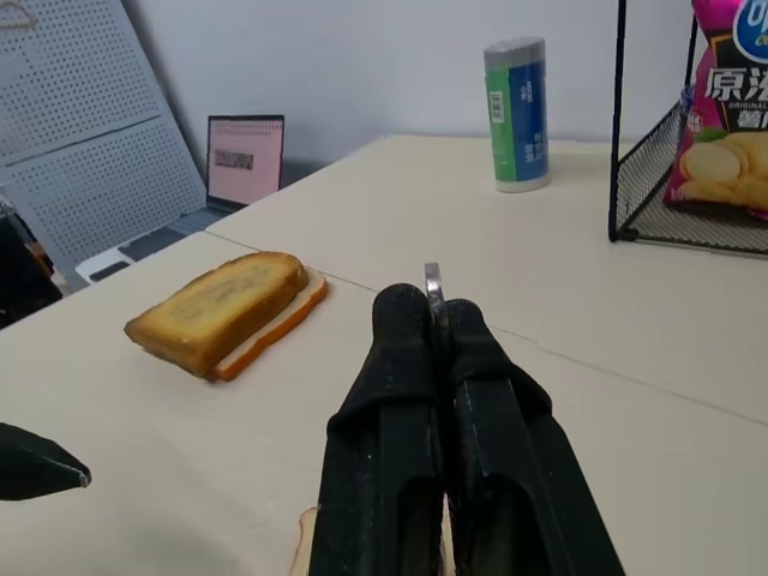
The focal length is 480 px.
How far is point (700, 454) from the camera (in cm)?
22.9
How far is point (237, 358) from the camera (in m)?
0.36
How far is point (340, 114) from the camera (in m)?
0.94
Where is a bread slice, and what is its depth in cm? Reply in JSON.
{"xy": [193, 329], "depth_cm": 37.6}
